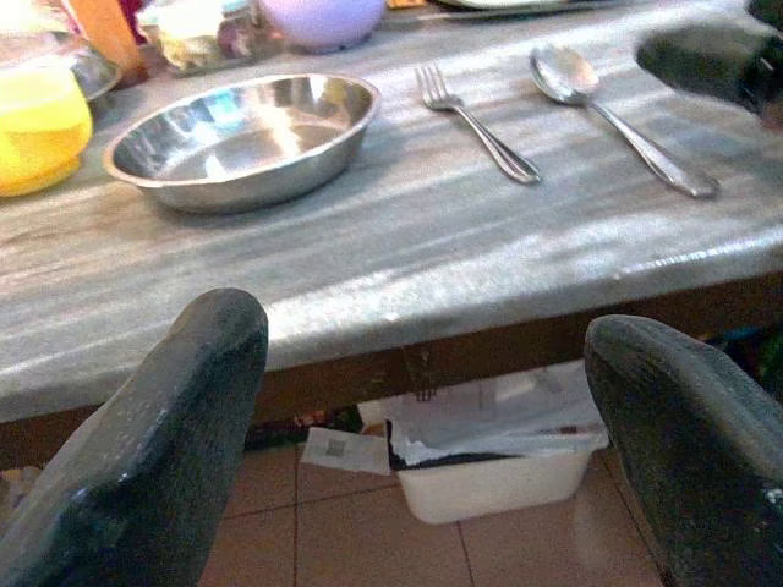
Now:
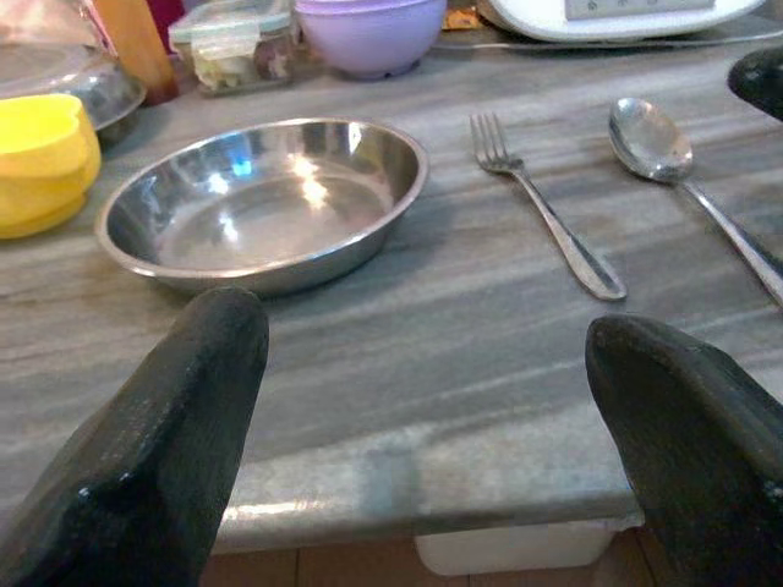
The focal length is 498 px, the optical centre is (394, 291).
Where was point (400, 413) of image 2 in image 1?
[370, 266]
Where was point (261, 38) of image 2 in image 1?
[223, 18]
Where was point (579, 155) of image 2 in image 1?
[509, 92]
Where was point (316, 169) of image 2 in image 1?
[285, 120]
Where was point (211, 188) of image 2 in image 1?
[198, 137]
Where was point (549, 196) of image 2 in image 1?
[484, 121]
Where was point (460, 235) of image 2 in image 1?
[411, 154]
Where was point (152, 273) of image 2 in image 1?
[159, 185]
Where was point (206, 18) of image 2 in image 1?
[170, 3]
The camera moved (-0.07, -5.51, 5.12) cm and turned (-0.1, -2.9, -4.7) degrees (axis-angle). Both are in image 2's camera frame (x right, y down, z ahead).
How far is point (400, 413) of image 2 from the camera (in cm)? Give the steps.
Same point in image 1: (370, 266)
Lens distortion: small
With the camera's turn undone = (370, 266) rotated by (0.1, 2.9, 4.7) degrees = (397, 264)
Parallax in y = 264 − 413 = -149 px
Pixels from centre = 264 − 291 = -27 px
Depth = (focal length × move down − pixels from centre × move ahead) / parallax = (498 × (-5.51) − (-27) × 5.12) / (-149) = (-2743.98 − (-138.24)) / (-149) = -2605.74 / (-149) = 17.5 cm
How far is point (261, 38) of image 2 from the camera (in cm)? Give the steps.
Same point in image 1: (223, 18)
Lens distortion: small
With the camera's turn undone = (223, 18) rotated by (0.1, 2.9, 4.7) degrees = (273, 9)
Parallax in y = 9 − 38 = -29 px
Pixels from centre = 9 − 291 = -282 px
Depth = (focal length × move down − pixels from centre × move ahead) / parallax = (498 × (-5.51) − (-282) × 5.12) / (-29) = (-2743.98 − (-1443.84)) / (-29) = -1300.14 / (-29) = 44.8 cm
